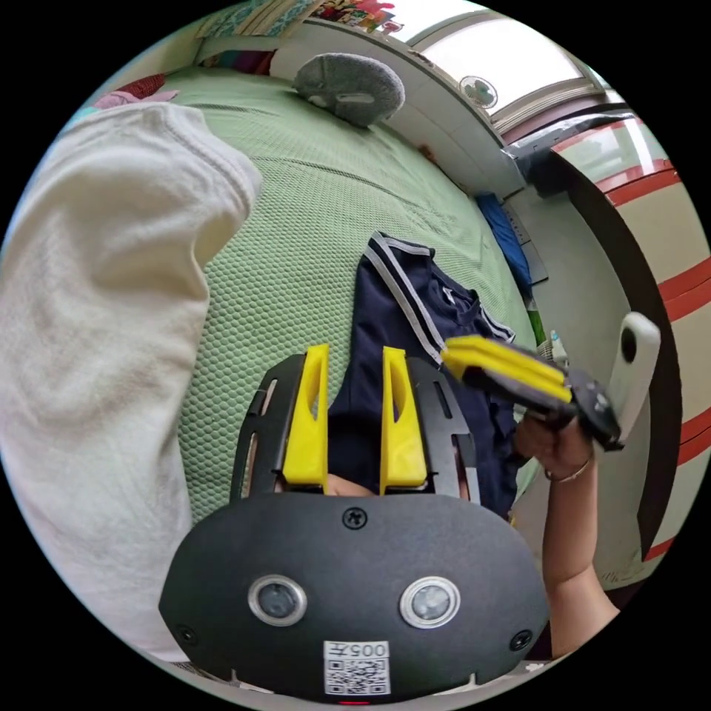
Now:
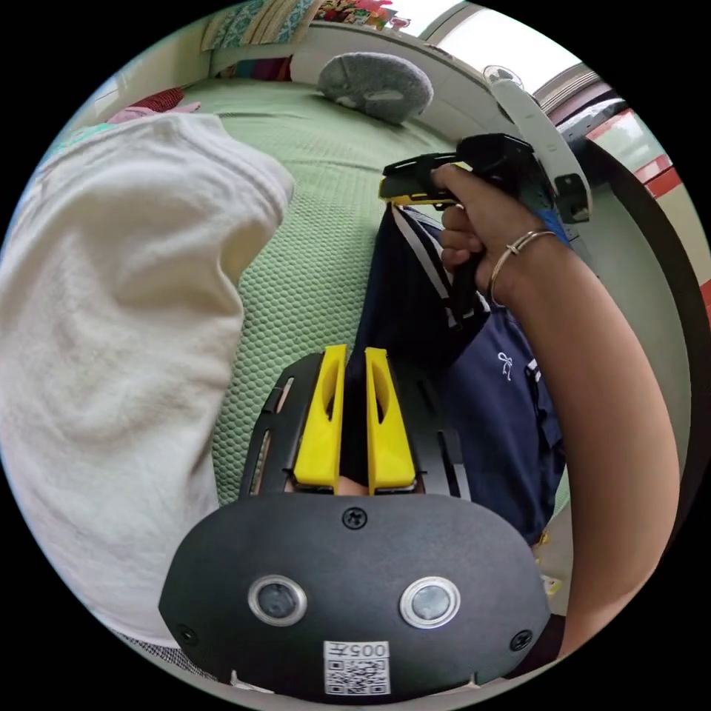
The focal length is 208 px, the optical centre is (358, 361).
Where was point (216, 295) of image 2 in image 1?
[187, 280]
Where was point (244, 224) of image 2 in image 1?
[218, 215]
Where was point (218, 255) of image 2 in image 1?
[192, 242]
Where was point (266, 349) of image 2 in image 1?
[225, 341]
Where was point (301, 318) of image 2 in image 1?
[258, 311]
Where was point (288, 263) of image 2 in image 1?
[247, 258]
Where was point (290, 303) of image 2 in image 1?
[249, 296]
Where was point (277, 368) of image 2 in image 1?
[236, 359]
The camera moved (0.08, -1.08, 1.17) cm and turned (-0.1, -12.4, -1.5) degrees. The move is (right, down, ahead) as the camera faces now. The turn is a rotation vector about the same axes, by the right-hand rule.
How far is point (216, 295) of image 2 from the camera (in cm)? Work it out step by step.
Same point in image 1: (187, 280)
Lens distortion: too large to triangulate
Estimated depth ≈ 7.2 cm
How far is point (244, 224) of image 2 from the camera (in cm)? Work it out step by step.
Same point in image 1: (218, 215)
Lens distortion: too large to triangulate
Estimated depth ≈ 6.6 cm
